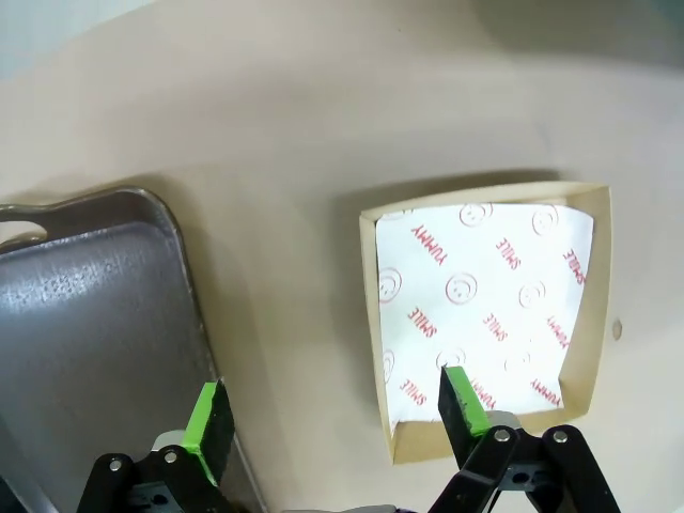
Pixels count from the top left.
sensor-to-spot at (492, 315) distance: 20.7 cm
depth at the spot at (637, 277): 20.4 cm
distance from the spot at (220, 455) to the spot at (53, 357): 19.4 cm
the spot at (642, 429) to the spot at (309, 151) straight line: 34.7 cm
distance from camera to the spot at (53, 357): 21.2 cm
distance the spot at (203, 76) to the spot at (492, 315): 20.4 cm
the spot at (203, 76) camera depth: 17.7 cm
